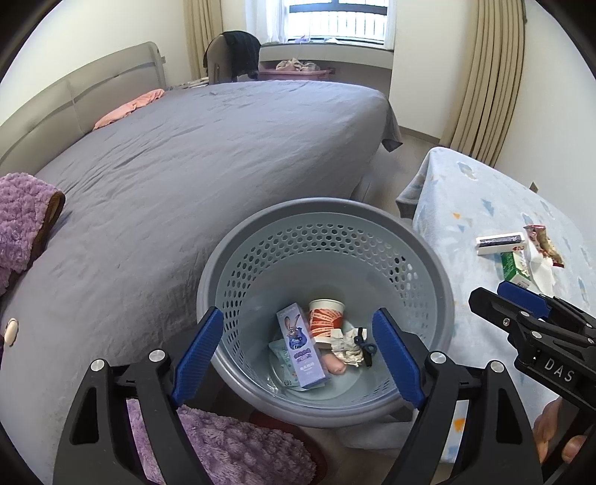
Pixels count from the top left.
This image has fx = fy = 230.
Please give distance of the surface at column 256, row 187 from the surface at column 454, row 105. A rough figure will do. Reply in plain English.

The distance separating the surface at column 256, row 187 and the surface at column 454, row 105 is roughly 1.86 m.

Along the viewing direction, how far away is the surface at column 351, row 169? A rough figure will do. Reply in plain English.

The z-distance from the camera to the surface at column 351, row 169 is 0.64 m.

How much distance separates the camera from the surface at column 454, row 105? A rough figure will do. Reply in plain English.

Looking through the camera, the surface at column 454, row 105 is about 1.20 m away.

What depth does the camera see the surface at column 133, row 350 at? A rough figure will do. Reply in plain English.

The surface at column 133, row 350 sits 0.18 m from the camera.

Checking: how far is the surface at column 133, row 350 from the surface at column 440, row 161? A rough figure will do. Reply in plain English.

The distance from the surface at column 133, row 350 to the surface at column 440, row 161 is 0.66 m.

